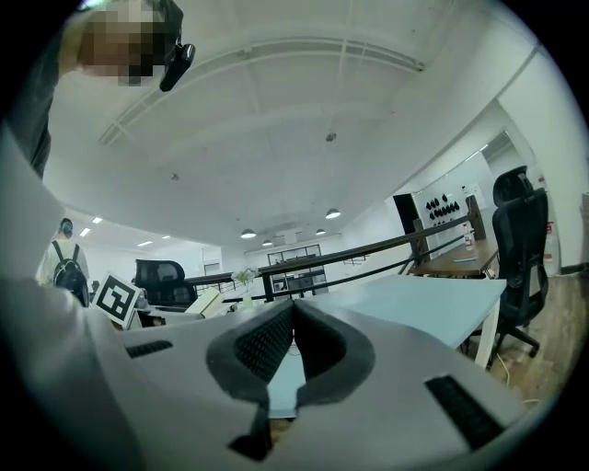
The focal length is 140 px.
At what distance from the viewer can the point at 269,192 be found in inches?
157.25

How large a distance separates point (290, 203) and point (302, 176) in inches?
51.88

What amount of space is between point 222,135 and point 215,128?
193 millimetres

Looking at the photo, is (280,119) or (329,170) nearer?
(280,119)

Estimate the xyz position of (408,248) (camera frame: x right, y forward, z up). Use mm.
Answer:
(2250, 2305, -306)

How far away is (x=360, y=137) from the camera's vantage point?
2654 millimetres

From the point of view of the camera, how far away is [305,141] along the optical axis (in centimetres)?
262.8

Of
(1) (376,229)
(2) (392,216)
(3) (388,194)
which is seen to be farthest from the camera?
(1) (376,229)

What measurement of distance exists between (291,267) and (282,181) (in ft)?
10.340

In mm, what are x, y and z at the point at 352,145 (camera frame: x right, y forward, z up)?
(1399, 2883, 2119)

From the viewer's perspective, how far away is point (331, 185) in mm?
4237

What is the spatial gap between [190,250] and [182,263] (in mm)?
649

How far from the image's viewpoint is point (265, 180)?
11.504 feet

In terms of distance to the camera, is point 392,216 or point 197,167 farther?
point 392,216

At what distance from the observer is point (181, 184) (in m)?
2.524

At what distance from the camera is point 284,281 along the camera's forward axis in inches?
305.33

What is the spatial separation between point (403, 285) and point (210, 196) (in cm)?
414.5

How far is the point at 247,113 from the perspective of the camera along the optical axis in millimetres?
1836

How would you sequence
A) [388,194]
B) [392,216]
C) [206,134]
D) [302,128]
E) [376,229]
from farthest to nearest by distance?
1. [376,229]
2. [392,216]
3. [388,194]
4. [302,128]
5. [206,134]

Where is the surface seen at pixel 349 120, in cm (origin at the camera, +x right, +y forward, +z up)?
(109.3, 223.7, 226.8)

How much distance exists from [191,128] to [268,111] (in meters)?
1.346

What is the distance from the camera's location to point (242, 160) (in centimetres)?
274.3

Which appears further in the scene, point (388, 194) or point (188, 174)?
point (388, 194)
